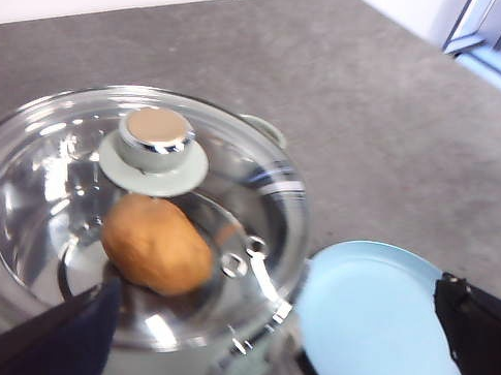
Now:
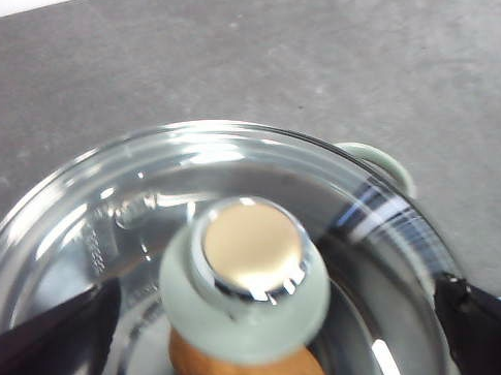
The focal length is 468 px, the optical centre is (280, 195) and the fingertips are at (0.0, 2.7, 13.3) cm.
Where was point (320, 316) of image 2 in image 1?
[199, 181]
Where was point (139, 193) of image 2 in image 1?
[92, 132]
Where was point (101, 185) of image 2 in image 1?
[73, 116]
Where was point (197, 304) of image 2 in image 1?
[123, 166]
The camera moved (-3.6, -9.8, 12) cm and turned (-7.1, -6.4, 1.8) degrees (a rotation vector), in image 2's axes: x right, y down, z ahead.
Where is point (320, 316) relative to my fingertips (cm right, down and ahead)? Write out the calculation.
Same point in image 1: (199, 181)
Lens distortion: small
Corrected for the turn = (199, 181) rotated by (7.1, 6.4, -1.8) degrees = (250, 125)
Disparity in y = 125 - 316 = -191 px
Pixels from centre = 125 - 195 = -70 px
Depth = (focal length · move down - pixels from centre · move ahead) / disparity = (468 · (-9.8) - (-70) · 12) / (-191) = (-4586.4 - (-840)) / (-191) = -3746.4 / (-191) = 19.6 cm
Right of the camera = (x - centre x) · depth / focal length = (320 - 280) · 19.6 / 468 = 1.7 cm
Down from the camera = (y - centre y) · depth / focal length = (316 - 195) · 19.6 / 468 = 5.1 cm
From the fingertips = (right, down, depth) - fingertips = (1.7, 5.1, 19.6) - (0.0, 2.7, 13.3) = (1.7, 2.4, 6.3) cm
Would closing now pinch that exact spot? no
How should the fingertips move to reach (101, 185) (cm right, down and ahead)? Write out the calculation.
Same point in image 1: (73, 116)
Lens distortion: small
Corrected for the turn = (73, 116) rotated by (7.1, 6.4, -1.8) degrees = (125, 65)
Disparity in y = 65 - 185 = -120 px
Pixels from centre = 65 - 195 = -130 px
Depth = (focal length · move down - pixels from centre · move ahead) / disparity = (468 · (-9.8) - (-130) · 12) / (-120) = (-4586.4 - (-1560)) / (-120) = -3026.4 / (-120) = 25.2 cm
Right of the camera = (x - centre x) · depth / focal length = (101 - 280) · 25.2 / 468 = -9.6 cm
Down from the camera = (y - centre y) · depth / focal length = (185 - 195) · 25.2 / 468 = -0.5 cm
From the fingertips = (right, down, depth) - fingertips = (-9.6, -0.5, 25.2) - (0.0, 2.7, 13.3) = (-9.6, -3.2, 11.9) cm
Would closing now pinch that exact spot? no
